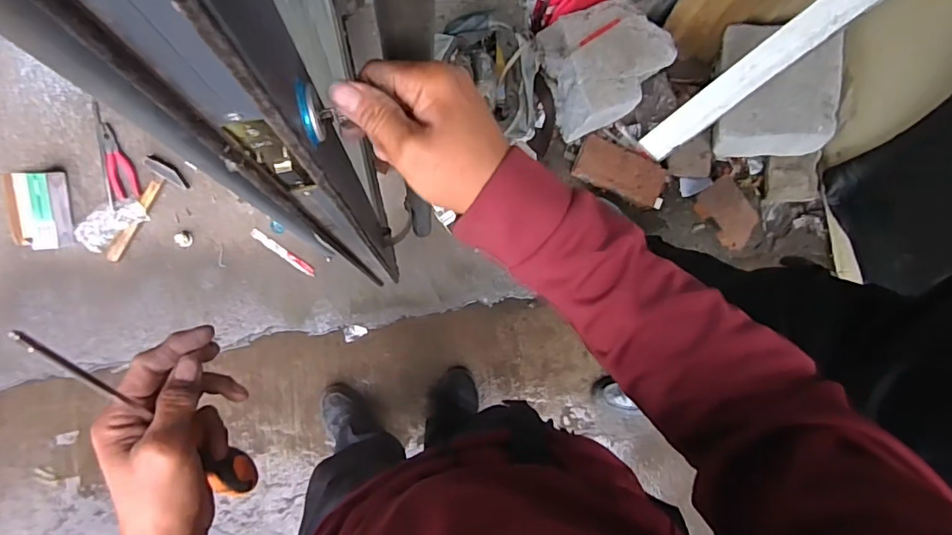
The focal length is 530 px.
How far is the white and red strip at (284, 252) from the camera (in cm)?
113.2
